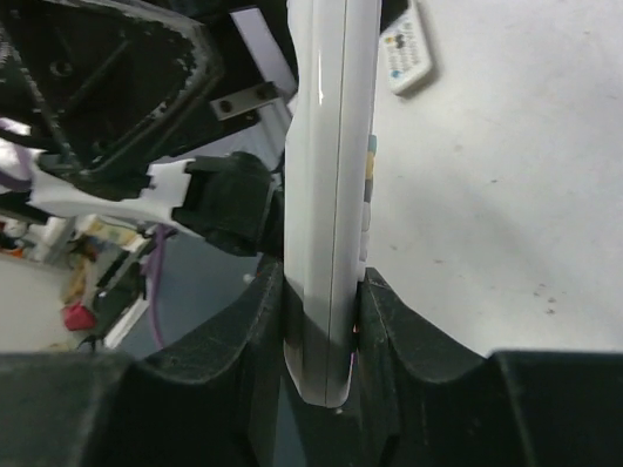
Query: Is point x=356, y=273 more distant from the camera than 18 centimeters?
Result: Nope
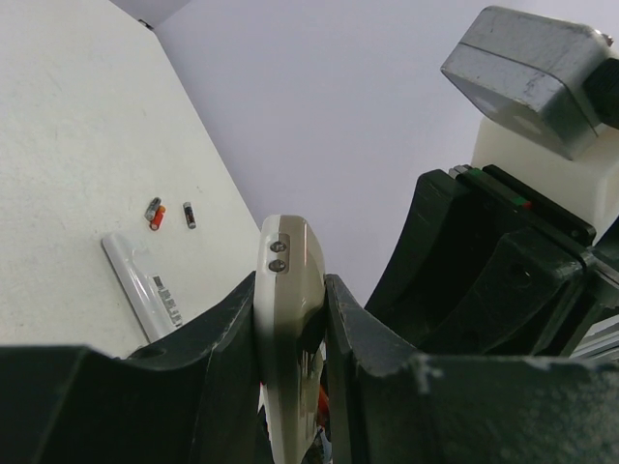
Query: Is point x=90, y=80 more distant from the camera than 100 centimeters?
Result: Nope
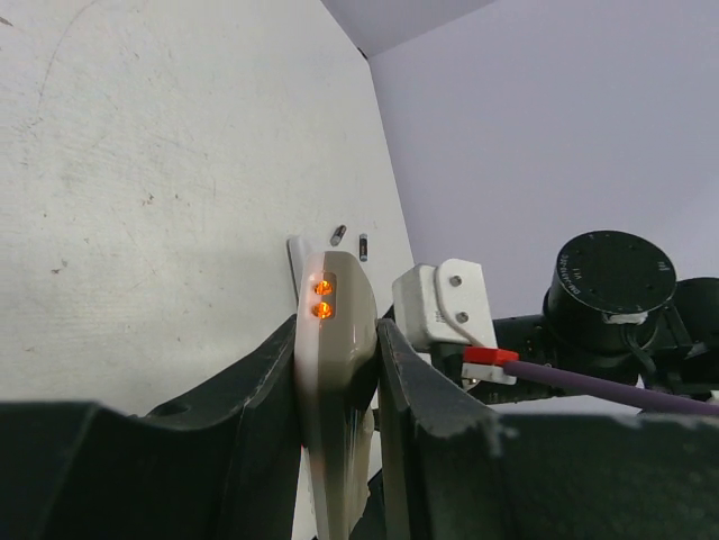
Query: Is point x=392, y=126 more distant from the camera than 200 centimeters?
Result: Nope
